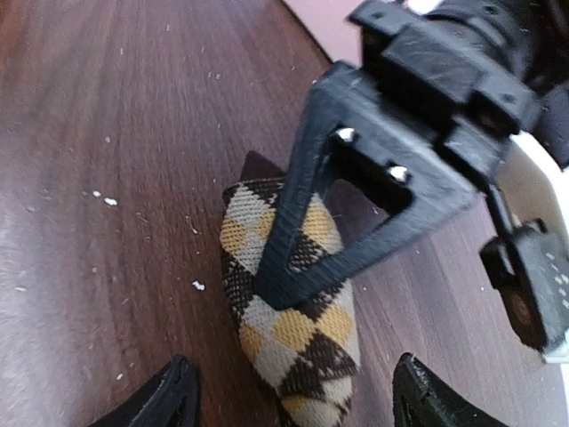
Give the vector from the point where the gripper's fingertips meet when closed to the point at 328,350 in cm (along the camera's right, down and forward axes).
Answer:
(1.2, -0.8, 0.0)

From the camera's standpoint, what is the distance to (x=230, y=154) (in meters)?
0.155

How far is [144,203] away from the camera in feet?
0.386

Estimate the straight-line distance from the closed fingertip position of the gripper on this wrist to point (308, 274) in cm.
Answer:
3.5

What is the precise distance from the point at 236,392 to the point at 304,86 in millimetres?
213

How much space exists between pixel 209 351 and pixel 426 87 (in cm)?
11.6

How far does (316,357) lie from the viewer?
0.297 ft

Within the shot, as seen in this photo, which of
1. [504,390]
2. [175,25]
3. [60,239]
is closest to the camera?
[60,239]

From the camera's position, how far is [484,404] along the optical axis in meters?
0.179

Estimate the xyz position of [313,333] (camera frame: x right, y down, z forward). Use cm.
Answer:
(0.8, 4.0, 9.5)

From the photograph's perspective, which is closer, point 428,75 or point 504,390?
point 428,75

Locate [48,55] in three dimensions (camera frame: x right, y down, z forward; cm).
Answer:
(-13.5, -8.7, 11.6)

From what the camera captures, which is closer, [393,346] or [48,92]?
[48,92]

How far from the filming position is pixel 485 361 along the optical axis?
20.3cm

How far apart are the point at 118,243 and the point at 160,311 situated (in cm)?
3.1

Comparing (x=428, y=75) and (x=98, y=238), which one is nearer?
(x=428, y=75)

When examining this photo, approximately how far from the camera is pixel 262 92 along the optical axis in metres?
0.195

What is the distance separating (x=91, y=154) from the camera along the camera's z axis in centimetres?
11.2

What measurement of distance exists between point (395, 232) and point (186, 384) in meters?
0.083

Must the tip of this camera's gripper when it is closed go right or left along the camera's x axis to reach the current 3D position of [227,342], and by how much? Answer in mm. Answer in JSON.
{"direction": "left", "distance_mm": 26}

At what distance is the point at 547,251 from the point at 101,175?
0.180m

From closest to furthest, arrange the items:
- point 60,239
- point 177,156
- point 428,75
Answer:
point 428,75
point 60,239
point 177,156

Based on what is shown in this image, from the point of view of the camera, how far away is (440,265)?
219 mm

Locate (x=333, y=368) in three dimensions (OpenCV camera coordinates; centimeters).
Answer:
(1.5, 5.2, 9.0)

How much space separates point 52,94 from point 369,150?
150 millimetres

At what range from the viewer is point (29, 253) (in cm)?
8.2

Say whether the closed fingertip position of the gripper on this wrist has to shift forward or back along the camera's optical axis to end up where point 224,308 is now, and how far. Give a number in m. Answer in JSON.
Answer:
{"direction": "forward", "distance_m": 0.025}
